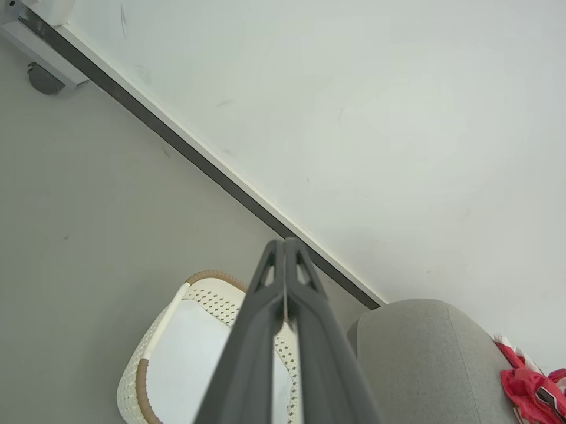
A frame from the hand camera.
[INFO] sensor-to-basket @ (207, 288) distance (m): 0.479
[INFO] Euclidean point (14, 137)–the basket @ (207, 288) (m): 0.445
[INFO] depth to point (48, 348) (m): 0.374
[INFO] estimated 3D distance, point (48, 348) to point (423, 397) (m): 0.615
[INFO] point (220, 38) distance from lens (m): 0.604
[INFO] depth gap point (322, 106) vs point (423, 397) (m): 0.150
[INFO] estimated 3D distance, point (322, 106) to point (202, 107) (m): 0.286
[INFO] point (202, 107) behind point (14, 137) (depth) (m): 0.202
